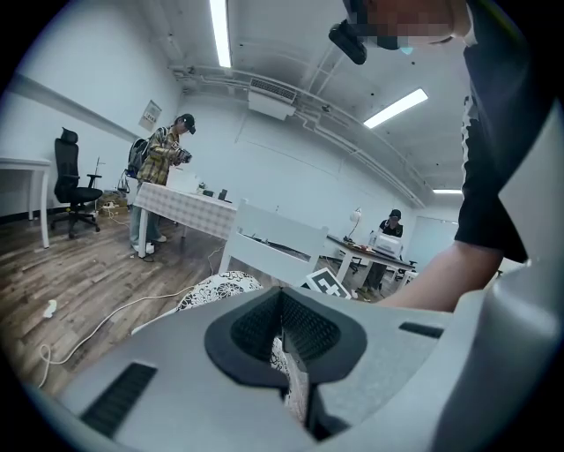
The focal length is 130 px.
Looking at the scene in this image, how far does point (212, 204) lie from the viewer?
39.53 inches

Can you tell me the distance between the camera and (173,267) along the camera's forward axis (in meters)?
1.107

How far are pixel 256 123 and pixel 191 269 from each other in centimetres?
320.7

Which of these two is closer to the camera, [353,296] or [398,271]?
[353,296]

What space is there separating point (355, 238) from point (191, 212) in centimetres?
391.4

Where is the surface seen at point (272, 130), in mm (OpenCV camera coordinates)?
(-187, -2187, 2742)

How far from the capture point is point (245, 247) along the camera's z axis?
0.520 metres

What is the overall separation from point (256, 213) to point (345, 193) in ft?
11.116

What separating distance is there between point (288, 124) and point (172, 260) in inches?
138.66

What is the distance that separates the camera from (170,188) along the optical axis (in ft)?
3.377

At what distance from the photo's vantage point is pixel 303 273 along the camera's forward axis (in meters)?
0.463

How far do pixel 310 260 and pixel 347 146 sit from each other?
3288mm

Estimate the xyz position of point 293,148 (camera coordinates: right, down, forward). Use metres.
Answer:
(0.313, -1.767, 2.898)

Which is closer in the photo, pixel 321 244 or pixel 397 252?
pixel 321 244

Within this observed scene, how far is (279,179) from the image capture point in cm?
295.6

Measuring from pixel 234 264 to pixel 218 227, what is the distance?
33.53 inches

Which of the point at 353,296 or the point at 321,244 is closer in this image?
the point at 321,244

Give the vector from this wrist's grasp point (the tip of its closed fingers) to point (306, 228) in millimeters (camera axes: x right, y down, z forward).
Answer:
(83, -35, 357)

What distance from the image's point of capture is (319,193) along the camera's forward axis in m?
3.162

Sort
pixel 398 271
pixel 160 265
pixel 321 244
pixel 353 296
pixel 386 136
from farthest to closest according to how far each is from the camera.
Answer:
pixel 398 271 > pixel 386 136 > pixel 353 296 > pixel 160 265 > pixel 321 244

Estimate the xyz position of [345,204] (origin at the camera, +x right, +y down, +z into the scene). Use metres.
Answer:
(1.720, -0.501, 3.321)

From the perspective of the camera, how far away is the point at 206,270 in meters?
1.328

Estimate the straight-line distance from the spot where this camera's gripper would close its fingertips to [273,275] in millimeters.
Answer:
411

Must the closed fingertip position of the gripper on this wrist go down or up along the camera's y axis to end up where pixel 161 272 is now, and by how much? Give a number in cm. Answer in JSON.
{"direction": "down", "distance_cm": 41.6}

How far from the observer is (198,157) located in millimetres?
2545

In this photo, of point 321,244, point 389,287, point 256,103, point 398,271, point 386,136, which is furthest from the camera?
point 398,271

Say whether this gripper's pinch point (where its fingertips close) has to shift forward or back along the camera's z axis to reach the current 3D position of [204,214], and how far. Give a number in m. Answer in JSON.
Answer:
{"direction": "forward", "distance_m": 0.887}
